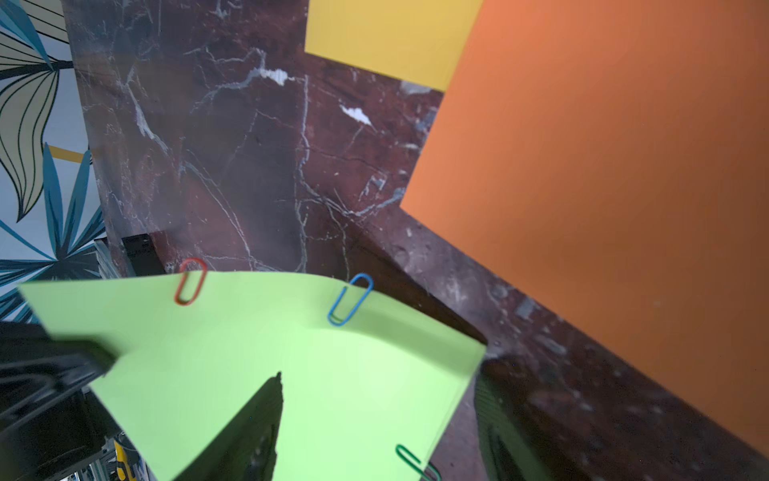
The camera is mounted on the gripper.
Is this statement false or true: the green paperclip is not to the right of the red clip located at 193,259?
false
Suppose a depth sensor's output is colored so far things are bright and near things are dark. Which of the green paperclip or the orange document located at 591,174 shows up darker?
the orange document
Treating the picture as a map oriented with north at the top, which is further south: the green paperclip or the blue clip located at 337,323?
the green paperclip
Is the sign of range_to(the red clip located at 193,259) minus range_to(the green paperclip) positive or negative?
positive
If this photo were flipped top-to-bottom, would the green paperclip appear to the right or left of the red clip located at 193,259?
right
